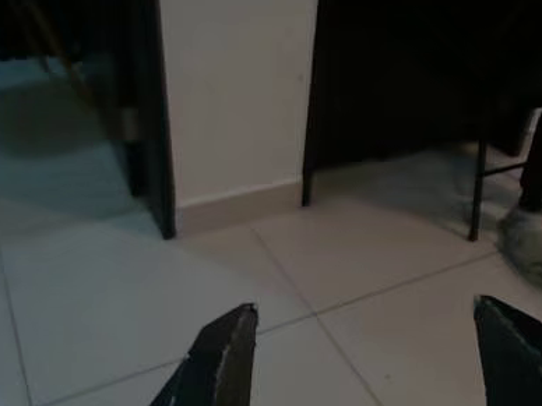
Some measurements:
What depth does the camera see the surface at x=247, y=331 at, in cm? 10.2 centimeters
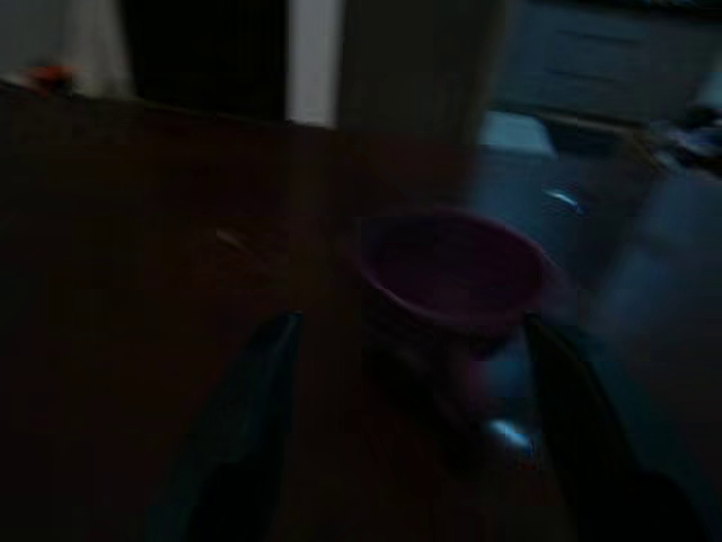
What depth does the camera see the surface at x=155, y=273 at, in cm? 27.1 centimeters
